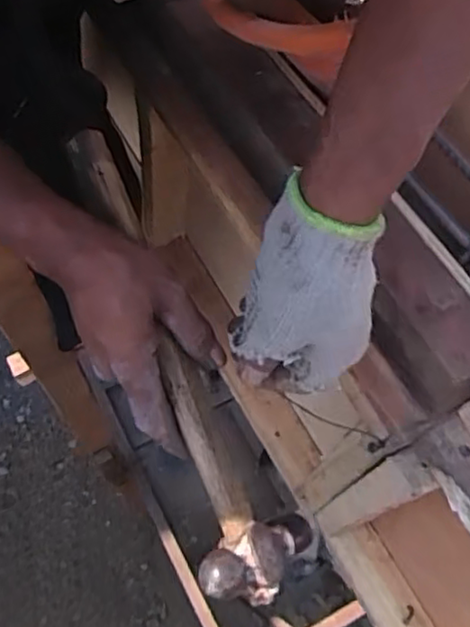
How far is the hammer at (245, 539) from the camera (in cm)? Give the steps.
Edges: (73, 137), (309, 573)
Real span across the line of sight: about 33.6 cm
Apparent span = sqrt((309 - 73)^2 + (573 - 137)^2) = 496 px
Focal length: about 640 px
Distance from the camera = focal length * real span / apparent span = 640 * 33.6 / 496 = 43.4 cm
